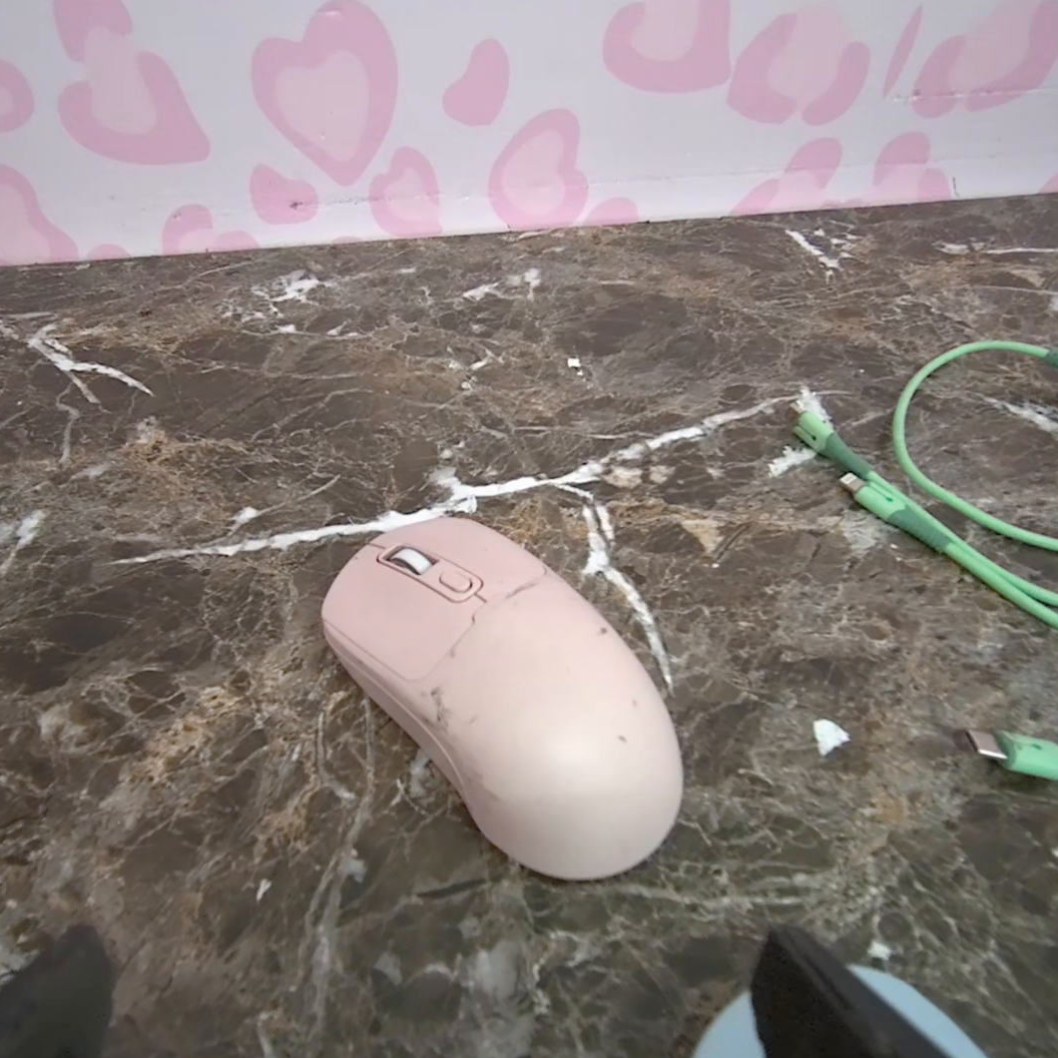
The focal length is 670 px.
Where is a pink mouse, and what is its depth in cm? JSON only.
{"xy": [476, 647], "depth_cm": 16.5}
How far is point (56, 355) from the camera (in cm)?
30.5
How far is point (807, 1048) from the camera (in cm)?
8.4
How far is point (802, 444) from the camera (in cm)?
26.0
